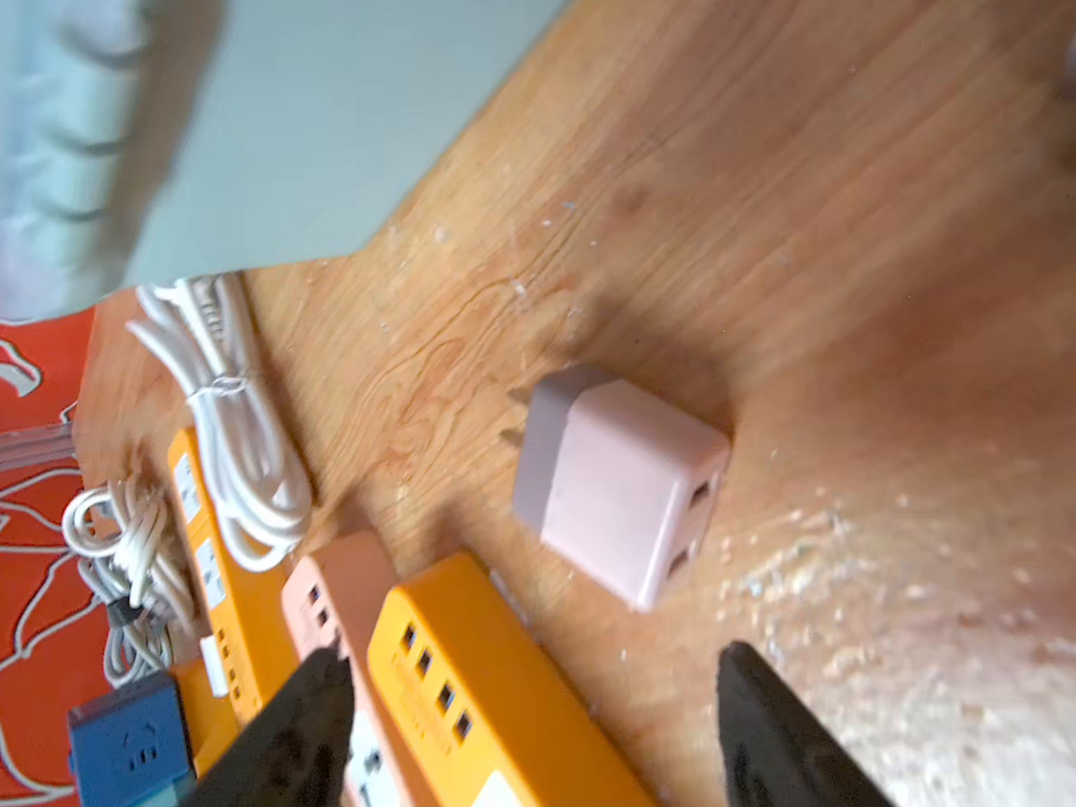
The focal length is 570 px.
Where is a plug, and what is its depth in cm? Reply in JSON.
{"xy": [618, 485], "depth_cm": 13.2}
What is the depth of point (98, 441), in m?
0.663
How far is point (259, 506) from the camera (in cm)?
26.3
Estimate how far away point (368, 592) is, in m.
0.238
